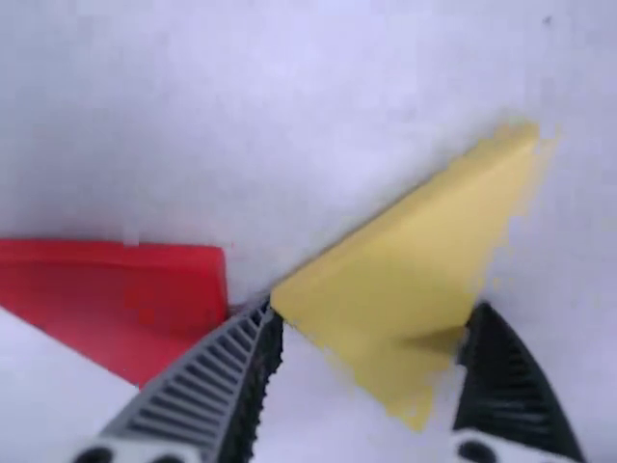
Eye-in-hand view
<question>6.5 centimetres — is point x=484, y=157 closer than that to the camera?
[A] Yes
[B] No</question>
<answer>B</answer>
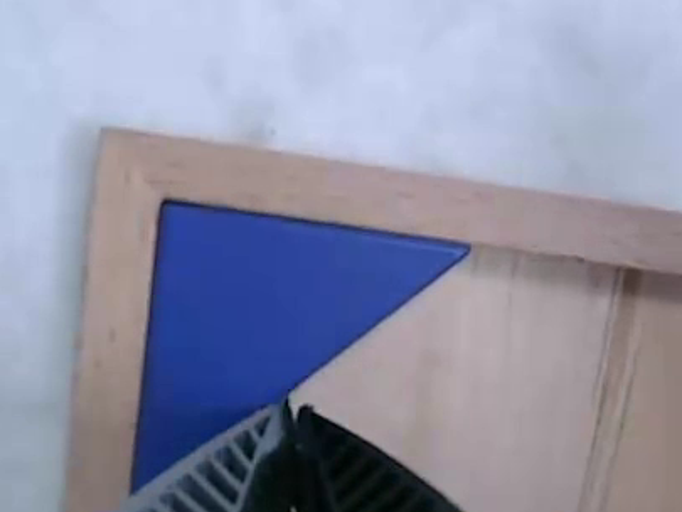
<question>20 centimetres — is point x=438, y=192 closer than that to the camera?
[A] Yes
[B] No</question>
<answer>A</answer>
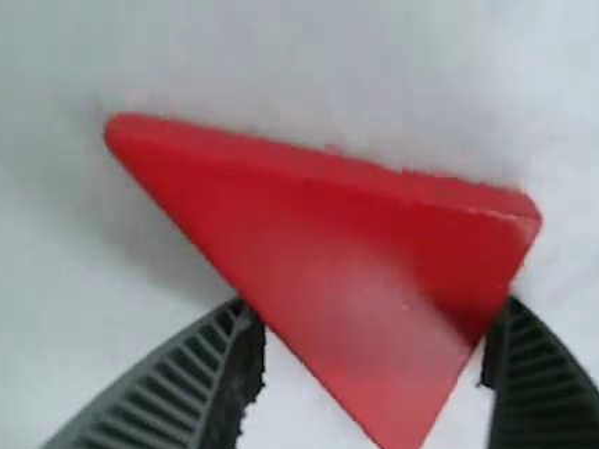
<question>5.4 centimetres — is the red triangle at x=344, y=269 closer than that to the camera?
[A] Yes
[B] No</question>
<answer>B</answer>
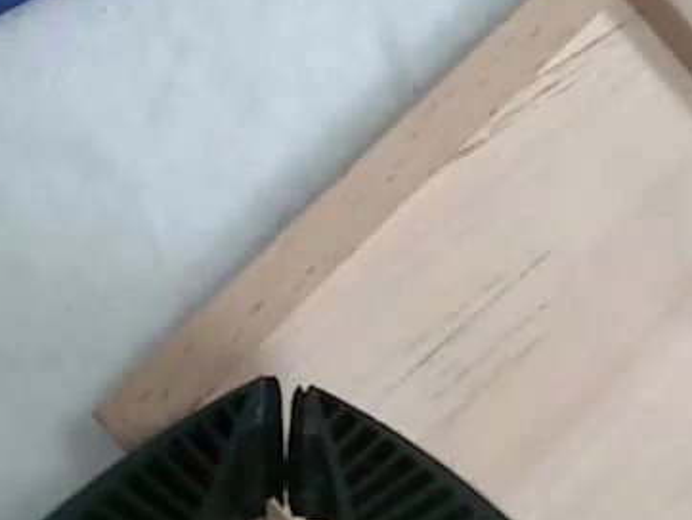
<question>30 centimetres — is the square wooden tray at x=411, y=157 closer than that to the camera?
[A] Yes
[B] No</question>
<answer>A</answer>
